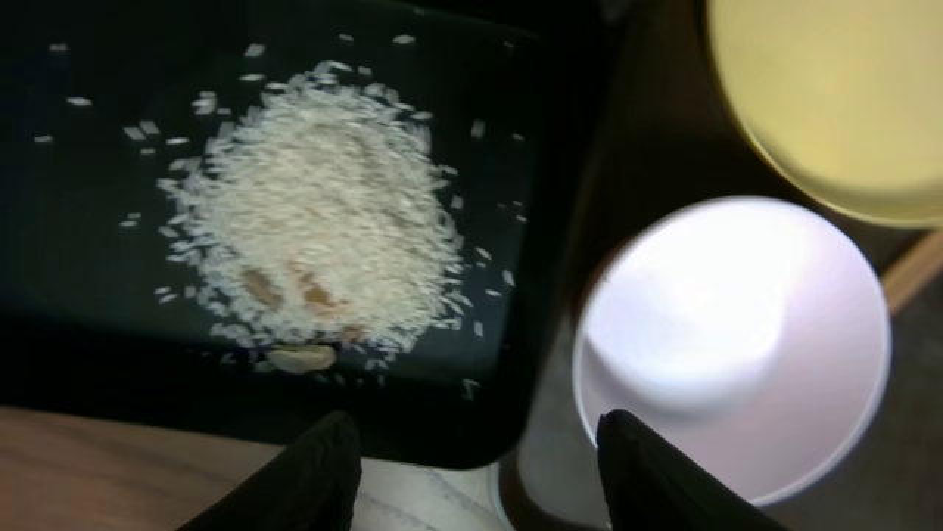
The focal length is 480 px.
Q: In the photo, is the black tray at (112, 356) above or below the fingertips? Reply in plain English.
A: The black tray at (112, 356) appears above the fingertips in the photo.
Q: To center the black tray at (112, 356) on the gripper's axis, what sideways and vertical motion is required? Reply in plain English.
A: Move the gripper 15.9 cm left and 5.5 cm down.
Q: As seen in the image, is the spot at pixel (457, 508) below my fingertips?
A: Yes.
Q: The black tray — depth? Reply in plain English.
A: About 20.8 cm from the camera.
